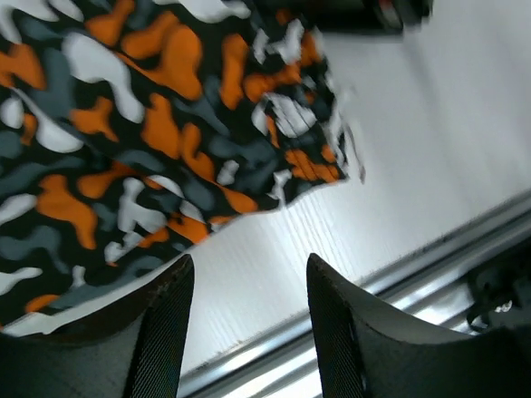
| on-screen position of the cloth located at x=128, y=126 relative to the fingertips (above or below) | above |
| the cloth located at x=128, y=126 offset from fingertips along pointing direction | 11.4 cm |
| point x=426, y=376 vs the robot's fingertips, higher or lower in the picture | lower |
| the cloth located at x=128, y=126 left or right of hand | left |
